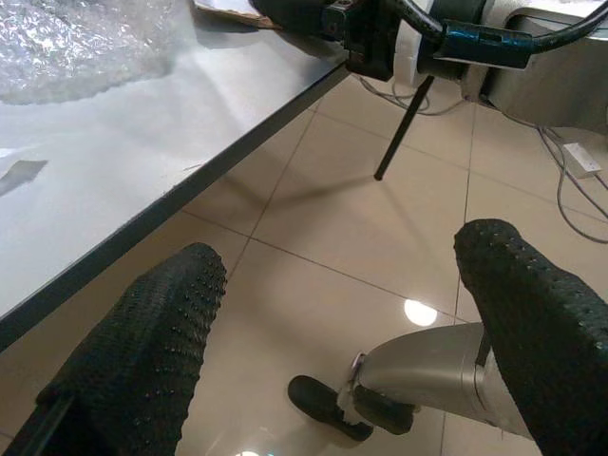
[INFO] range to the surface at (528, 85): 18.4 cm
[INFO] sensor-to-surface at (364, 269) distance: 96.3 cm
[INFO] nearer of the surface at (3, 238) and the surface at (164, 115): the surface at (3, 238)
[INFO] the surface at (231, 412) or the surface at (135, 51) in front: the surface at (135, 51)
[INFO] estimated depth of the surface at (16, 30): 16.6 cm
